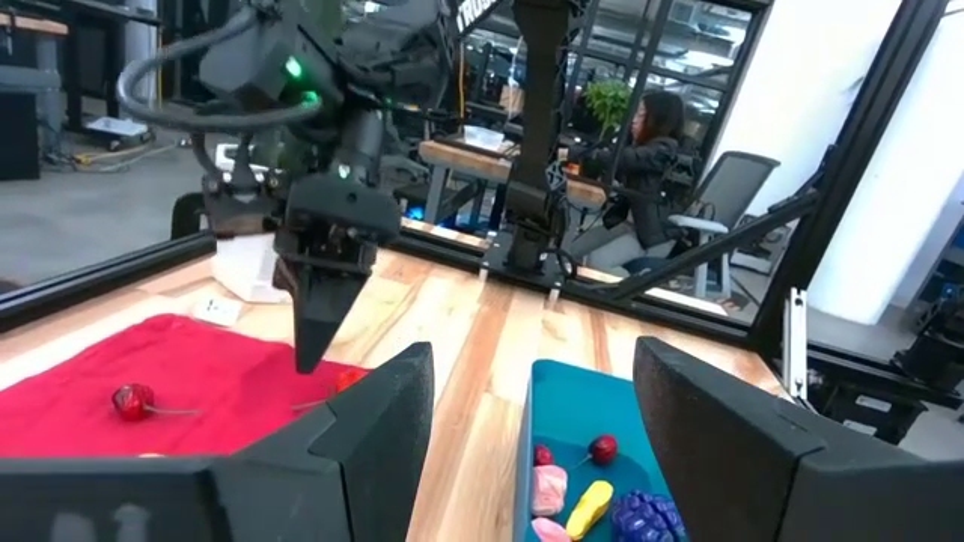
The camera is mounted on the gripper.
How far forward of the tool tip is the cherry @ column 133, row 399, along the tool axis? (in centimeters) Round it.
Approx. 17 cm
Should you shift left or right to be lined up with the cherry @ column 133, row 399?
Left
